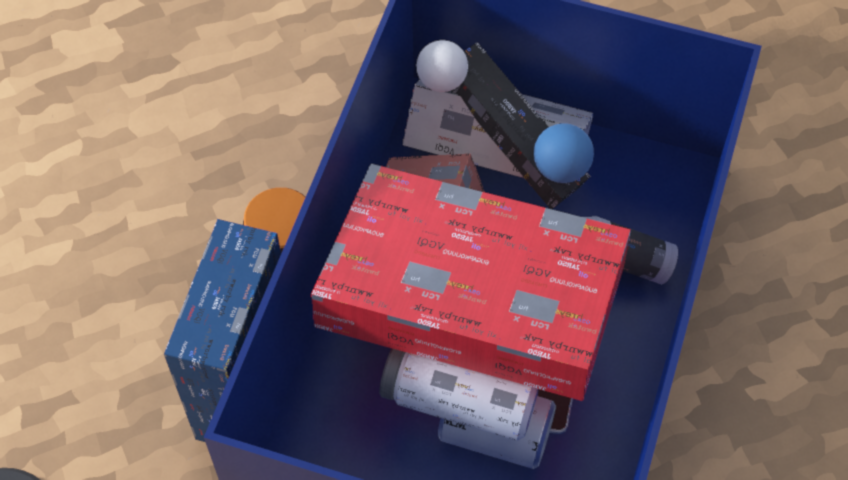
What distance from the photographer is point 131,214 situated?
5.765ft

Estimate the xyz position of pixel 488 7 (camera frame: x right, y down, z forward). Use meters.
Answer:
(0.073, -0.262, 1.683)

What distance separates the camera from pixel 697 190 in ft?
5.793

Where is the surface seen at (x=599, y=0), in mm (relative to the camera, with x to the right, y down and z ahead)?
(224, -306, 1909)

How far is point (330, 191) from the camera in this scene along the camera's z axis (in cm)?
158.1

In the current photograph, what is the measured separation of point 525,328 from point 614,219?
1.131 feet

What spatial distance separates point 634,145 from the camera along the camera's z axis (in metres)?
1.797

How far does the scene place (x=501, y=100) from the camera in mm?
1684

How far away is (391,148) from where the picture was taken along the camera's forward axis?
1797 millimetres

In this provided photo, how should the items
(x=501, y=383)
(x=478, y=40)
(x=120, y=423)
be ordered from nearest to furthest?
(x=501, y=383) < (x=120, y=423) < (x=478, y=40)

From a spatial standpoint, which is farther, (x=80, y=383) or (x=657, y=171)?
(x=657, y=171)

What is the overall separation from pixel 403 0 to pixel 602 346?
446 millimetres

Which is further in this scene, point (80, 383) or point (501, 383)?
point (80, 383)

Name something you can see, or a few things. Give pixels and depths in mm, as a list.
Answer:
- jar [458,394]: 1490 mm

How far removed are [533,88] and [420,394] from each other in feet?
1.522

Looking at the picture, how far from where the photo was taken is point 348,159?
1.622m

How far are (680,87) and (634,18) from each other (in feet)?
0.392

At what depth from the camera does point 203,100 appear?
1.836 metres
